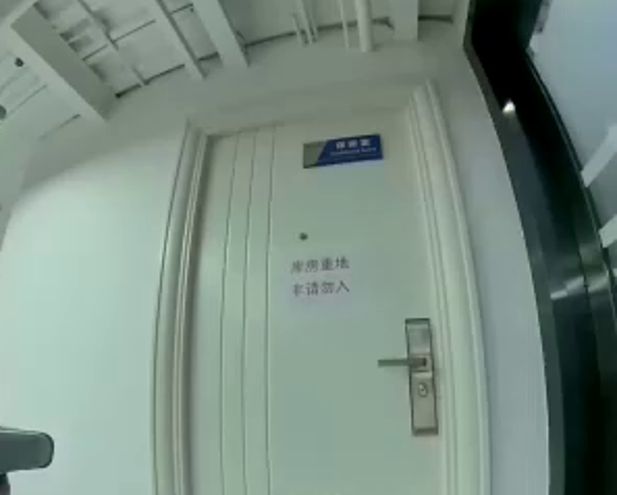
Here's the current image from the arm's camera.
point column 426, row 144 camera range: 109.9 cm
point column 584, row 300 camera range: 67.8 cm
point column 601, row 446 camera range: 48.3 cm
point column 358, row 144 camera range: 120.8 cm
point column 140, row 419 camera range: 86.9 cm
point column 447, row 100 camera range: 120.5 cm
